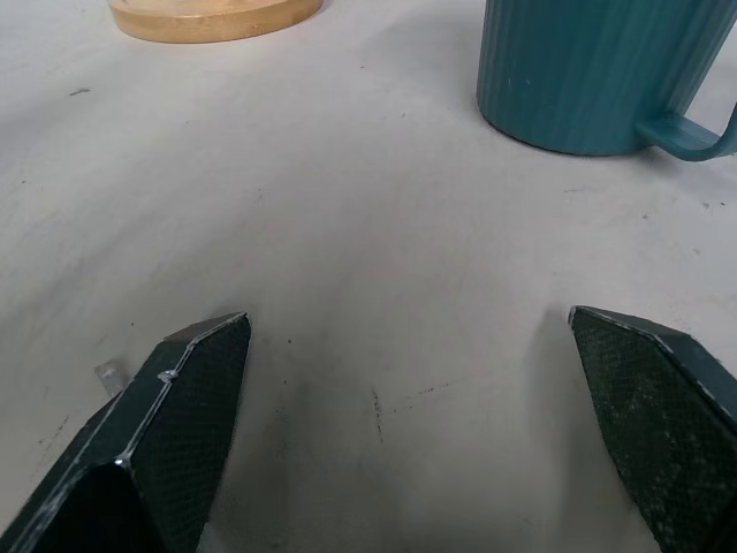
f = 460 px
Q: Which of these is closer to the viewer: point (144, 461) or point (115, 358)?
A: point (144, 461)
Q: Which of these is closer to the viewer: point (259, 69) or point (545, 222)?
A: point (545, 222)
Q: Which of these is closer to the viewer: point (653, 271) or point (572, 172)?
A: point (653, 271)
Q: Depth to point (101, 136), please. [cm] Leave out the unit.
A: 17.1
